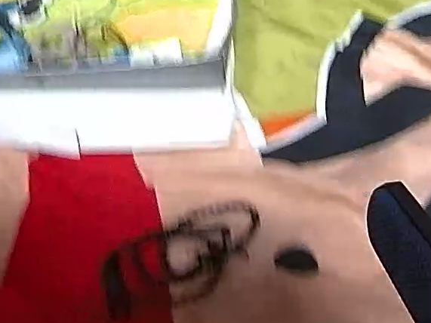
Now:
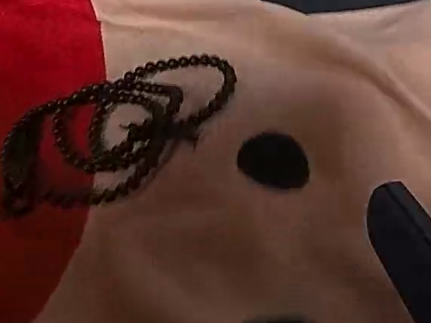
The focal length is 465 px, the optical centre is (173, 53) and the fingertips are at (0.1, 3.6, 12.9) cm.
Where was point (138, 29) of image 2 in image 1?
[180, 190]
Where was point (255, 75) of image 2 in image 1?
[271, 212]
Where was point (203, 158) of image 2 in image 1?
[251, 266]
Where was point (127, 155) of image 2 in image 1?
[198, 272]
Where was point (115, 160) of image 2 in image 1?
[189, 276]
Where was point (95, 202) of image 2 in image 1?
[177, 304]
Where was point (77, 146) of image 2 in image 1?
[154, 270]
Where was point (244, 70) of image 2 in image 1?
[262, 210]
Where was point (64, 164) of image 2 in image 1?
[148, 282]
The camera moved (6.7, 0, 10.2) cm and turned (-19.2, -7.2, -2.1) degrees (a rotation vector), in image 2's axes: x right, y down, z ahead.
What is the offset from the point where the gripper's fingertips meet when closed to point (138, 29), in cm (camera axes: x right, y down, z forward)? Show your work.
Same point in image 1: (180, 190)
Lens distortion: small
Without the rotation = (180, 190) rotated by (19.2, 7.2, 2.1) degrees = (236, 32)
Disparity in x = 236 - 138 = 98 px
Pixels from centre = 236 - 173 = 63 px
Depth = (focal length · move right - pixels from centre · move ahead) / disparity = (465 · 6.7 - 63 · 10.2) / 98 = (3115.5 - 642.6) / 98 = 2472.9 / 98 = 25.2 cm
Right of the camera = (x - centre x) · depth / focal length = (138 - 173) · 25.2 / 465 = -1.9 cm
Down from the camera = (y - centre y) · depth / focal length = (29 - 53) · 25.2 / 465 = -1.3 cm
Offset = (right, down, depth) - fingertips = (-1.9, -1.3, 25.2) - (0.1, 3.6, 12.9) = (-2.0, -4.9, 12.3) cm
Between the fingers? no
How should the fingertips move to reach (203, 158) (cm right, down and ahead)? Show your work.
Same point in image 1: (251, 266)
Lens distortion: significant, but it mostly cancels in the depth
Without the rotation = (251, 266) rotated by (19.2, 7.2, 2.1) degrees = (299, 104)
Disparity in x = 299 - 203 = 96 px
Pixels from centre = 299 - 173 = 126 px
Depth = (focal length · move right - pixels from centre · move ahead) / disparity = (465 · 6.7 - 126 · 10.2) / 96 = (3115.5 - 1285.2) / 96 = 1830.3 / 96 = 19.1 cm
Right of the camera = (x - centre x) · depth / focal length = (203 - 173) · 19.1 / 465 = 1.2 cm
Down from the camera = (y - centre y) · depth / focal length = (158 - 53) · 19.1 / 465 = 4.3 cm
Offset = (right, down, depth) - fingertips = (1.2, 4.3, 19.1) - (0.1, 3.6, 12.9) = (1.1, 0.7, 6.2) cm
Between the fingers? no
